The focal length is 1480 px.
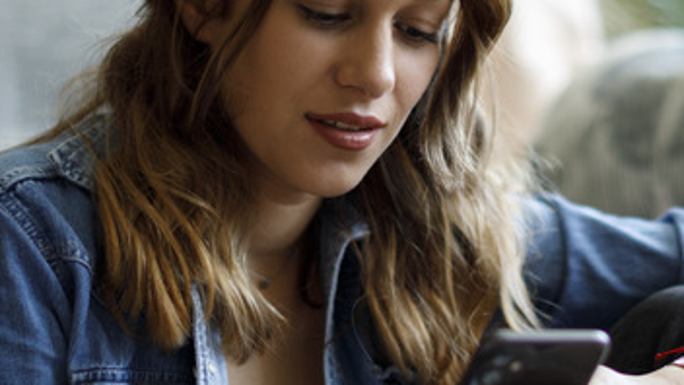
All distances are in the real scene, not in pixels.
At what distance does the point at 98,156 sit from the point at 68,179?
47 millimetres

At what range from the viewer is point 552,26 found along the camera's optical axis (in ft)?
8.05

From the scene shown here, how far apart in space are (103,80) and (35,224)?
0.19 meters

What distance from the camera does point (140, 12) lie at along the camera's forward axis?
43.2 inches

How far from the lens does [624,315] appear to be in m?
1.13

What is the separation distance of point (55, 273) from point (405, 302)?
296mm

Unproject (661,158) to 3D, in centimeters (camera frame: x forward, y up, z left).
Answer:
(171, 4, -37)

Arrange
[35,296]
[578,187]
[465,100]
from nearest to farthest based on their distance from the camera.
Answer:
1. [35,296]
2. [465,100]
3. [578,187]

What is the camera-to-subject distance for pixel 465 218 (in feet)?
3.73

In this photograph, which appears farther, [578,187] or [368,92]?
[578,187]

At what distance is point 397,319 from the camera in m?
1.11

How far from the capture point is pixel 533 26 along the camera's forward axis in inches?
93.5

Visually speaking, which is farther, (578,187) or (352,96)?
(578,187)

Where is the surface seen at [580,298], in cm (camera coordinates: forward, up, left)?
(119, -9, -19)

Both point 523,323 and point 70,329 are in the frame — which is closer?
point 70,329

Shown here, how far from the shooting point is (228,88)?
1.03m

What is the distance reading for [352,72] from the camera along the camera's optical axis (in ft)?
3.20

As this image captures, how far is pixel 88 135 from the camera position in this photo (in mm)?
1041

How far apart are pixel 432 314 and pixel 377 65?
246 millimetres

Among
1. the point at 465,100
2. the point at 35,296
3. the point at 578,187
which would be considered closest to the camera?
the point at 35,296

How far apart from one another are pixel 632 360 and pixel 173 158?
358 mm

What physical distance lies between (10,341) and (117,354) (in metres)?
0.08

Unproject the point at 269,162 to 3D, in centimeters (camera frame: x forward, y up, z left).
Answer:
(101, 2, 5)
